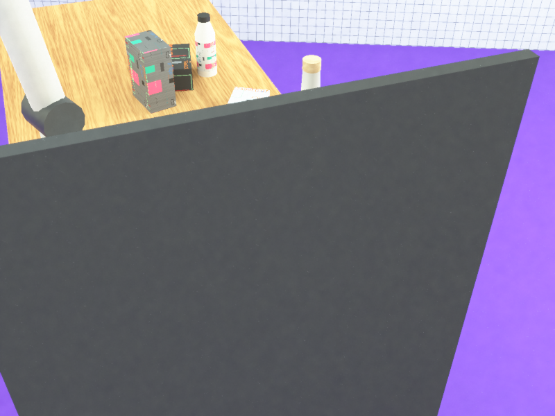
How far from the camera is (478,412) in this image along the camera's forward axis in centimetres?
195.1

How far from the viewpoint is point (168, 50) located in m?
1.42

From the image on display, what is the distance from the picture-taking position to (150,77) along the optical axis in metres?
1.43

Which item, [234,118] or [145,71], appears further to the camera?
[145,71]

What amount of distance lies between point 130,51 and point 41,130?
322mm

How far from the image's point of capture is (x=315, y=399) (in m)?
1.00

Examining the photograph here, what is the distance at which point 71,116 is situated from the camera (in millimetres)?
1252

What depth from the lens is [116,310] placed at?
0.73m

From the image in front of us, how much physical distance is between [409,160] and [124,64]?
3.626 feet

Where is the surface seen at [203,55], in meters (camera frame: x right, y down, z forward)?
(-0.179, -0.368, 1.586)

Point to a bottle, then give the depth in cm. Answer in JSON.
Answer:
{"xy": [205, 46], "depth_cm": 157.0}

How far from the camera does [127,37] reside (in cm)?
144.9

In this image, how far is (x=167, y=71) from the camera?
1.45 meters

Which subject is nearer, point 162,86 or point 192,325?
point 192,325

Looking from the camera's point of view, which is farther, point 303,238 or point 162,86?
point 162,86

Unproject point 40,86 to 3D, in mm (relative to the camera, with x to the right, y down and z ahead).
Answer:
(-432, -222, 1194)

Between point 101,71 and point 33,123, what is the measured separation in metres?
0.43

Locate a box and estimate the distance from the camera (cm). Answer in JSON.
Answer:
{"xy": [150, 71], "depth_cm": 142.5}

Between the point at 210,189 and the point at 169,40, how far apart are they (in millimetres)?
1207
